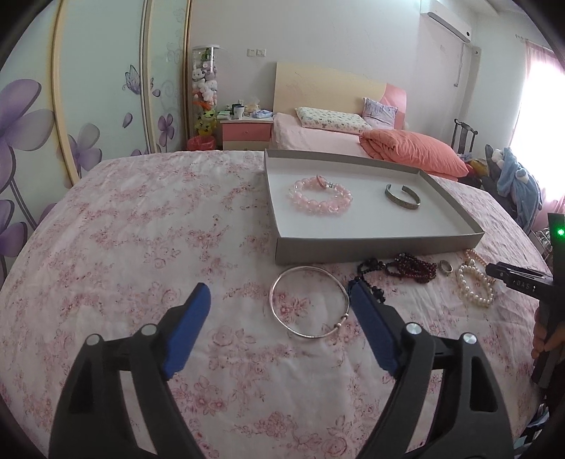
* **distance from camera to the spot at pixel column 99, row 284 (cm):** 15.2
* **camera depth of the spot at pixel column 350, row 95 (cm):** 184.0
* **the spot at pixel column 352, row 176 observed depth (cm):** 35.8
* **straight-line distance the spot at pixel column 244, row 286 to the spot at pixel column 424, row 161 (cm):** 133.5
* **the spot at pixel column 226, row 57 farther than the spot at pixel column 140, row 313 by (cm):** 139.8
